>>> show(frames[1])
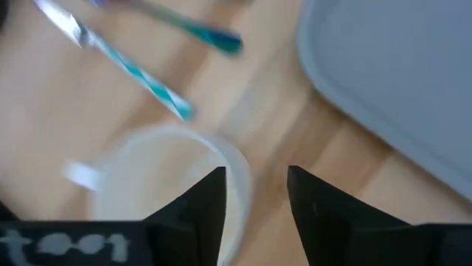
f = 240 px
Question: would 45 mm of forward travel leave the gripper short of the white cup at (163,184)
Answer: yes

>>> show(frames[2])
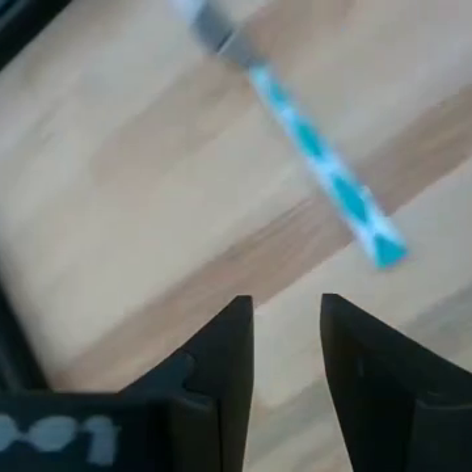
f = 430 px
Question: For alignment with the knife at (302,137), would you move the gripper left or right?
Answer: That's right.

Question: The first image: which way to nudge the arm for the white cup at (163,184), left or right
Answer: Left, as far as I can tell.

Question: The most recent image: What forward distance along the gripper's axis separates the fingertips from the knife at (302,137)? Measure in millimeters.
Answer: Estimated 119 mm.

